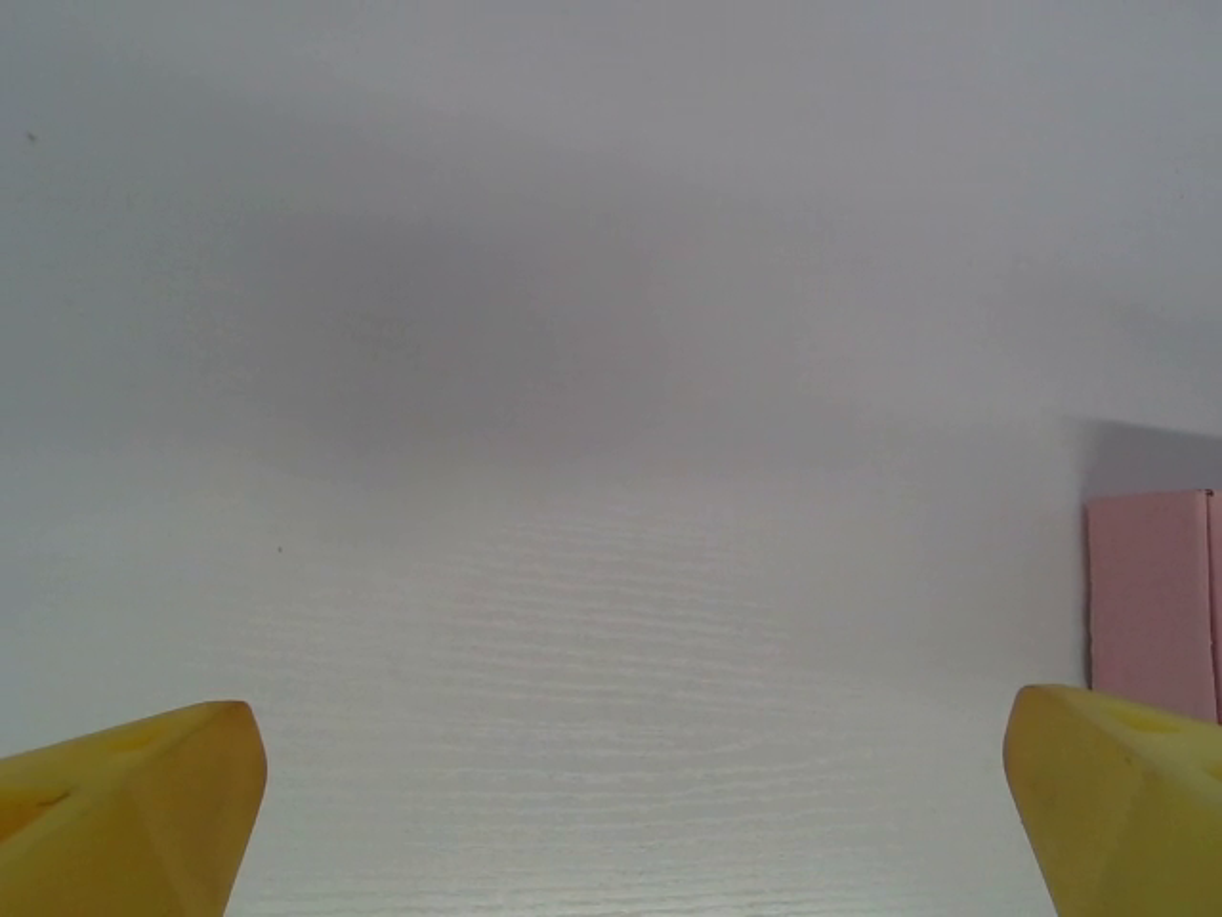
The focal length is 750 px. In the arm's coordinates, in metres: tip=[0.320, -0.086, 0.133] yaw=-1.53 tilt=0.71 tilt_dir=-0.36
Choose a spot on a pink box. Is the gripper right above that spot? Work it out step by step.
Pink box: pixel (1154, 604)
Going straight down, the gripper lands at: (487, 662)
Gap right in the image ≈ 0.201 m
Gap up in the image ≈ 0.014 m
Image right, in the arm's axes = (cos(yaw), sin(yaw)) = (cos(-1.53), sin(-1.53)) = (0.041, -0.999)
Image up, in the arm's axes = (-sin(yaw), cos(yaw)) = (0.999, 0.041)
Move = gap right * image right + gap up * image up = 0.201 * (0.041, -0.999) + 0.014 * (0.999, 0.041) = (0.022, -0.200) m
New position = tip + move = (0.320, -0.086) + (0.022, -0.200) = (0.342, -0.286) m
Length of the move = sqrt(0.022^2 + (-0.200)^2) = 0.201 m
Lined up (within 0.02 m)? 0.201 >= 0.02, so no
